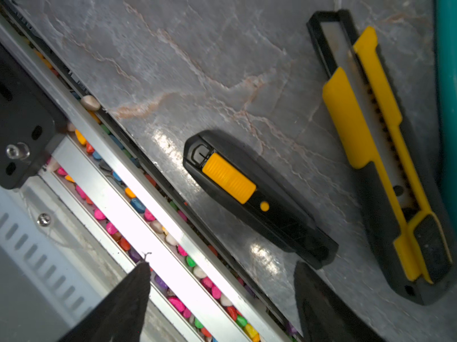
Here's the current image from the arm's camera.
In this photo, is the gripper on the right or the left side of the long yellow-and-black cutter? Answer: left
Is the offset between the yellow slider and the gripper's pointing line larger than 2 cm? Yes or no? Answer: yes
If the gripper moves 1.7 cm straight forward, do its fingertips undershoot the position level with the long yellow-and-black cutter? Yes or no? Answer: yes
